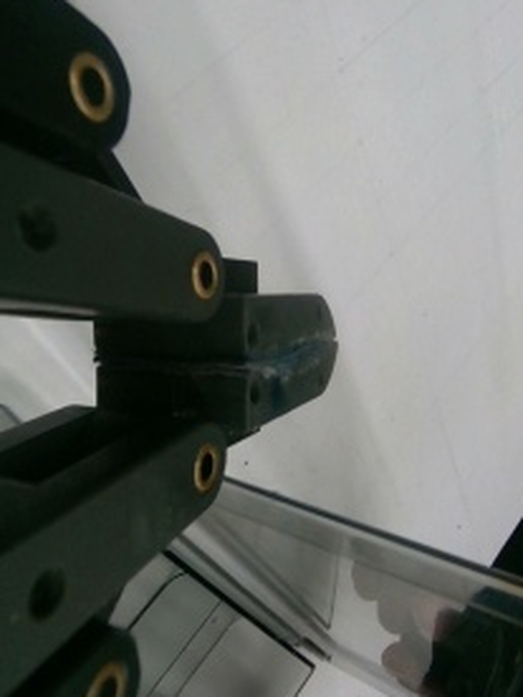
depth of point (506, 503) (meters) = 0.519
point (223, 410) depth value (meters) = 0.087
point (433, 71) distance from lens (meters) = 0.233
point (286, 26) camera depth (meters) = 0.175
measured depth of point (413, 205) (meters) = 0.256
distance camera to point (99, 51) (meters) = 0.059
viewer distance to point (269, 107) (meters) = 0.181
